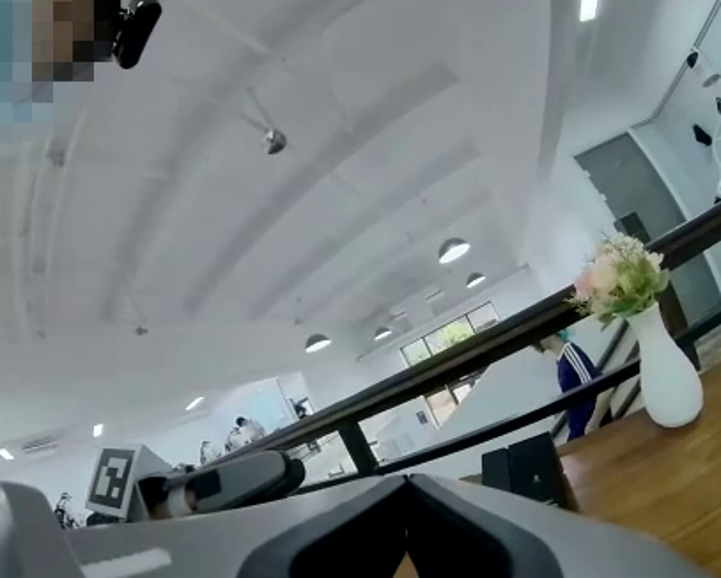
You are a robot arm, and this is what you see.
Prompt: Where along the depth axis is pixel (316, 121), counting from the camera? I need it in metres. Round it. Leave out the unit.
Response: 3.1

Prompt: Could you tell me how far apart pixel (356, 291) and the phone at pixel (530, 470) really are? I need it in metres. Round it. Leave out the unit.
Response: 5.8

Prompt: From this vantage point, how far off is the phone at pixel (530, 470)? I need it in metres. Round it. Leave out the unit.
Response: 0.3

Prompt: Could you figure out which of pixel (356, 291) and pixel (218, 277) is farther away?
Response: pixel (356, 291)

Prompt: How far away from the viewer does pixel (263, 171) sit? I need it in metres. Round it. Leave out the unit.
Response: 3.4

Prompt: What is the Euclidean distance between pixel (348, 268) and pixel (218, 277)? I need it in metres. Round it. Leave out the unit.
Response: 2.5

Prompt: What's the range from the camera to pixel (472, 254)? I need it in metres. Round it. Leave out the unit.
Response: 5.6

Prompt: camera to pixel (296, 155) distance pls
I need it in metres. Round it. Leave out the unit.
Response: 3.4

